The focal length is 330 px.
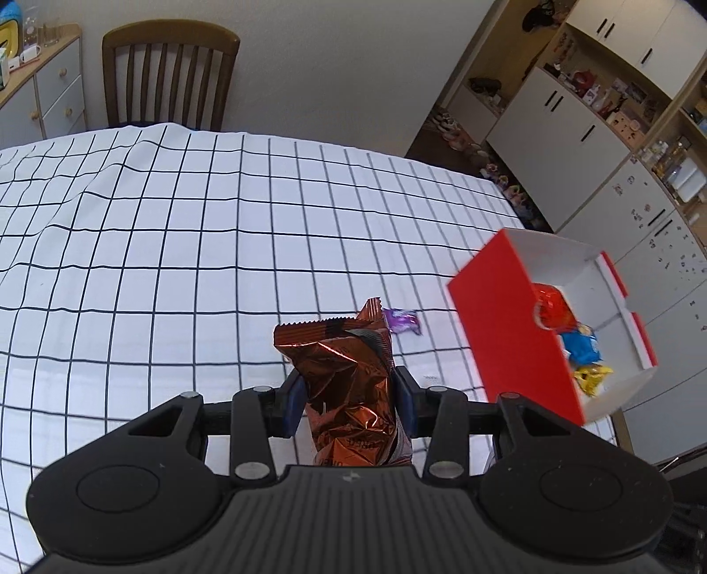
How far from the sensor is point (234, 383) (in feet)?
0.776

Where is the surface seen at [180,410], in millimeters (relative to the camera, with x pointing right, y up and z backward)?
(-49, -34, -83)

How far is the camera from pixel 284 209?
348 millimetres

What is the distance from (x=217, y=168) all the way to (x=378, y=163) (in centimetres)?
23.1

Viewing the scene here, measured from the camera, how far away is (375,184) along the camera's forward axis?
1.402 ft

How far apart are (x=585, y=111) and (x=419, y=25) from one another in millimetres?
1362

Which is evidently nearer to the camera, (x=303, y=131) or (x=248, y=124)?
(x=248, y=124)

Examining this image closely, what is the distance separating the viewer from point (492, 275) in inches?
12.01

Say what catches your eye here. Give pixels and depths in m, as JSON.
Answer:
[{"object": "crumpled brown foil snack bag", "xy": [349, 380], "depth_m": 0.131}]

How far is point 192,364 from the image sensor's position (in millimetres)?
232

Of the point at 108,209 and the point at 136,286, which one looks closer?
the point at 136,286

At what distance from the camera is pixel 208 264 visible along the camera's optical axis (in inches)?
11.11

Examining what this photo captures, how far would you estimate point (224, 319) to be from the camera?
26.1cm

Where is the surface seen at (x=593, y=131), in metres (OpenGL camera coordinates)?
(1.425, 0.955, -1.369)

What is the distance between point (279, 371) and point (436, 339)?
160 millimetres

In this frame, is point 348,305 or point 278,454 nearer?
point 278,454

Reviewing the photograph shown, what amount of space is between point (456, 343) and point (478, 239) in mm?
186

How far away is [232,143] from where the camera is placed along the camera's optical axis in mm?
377
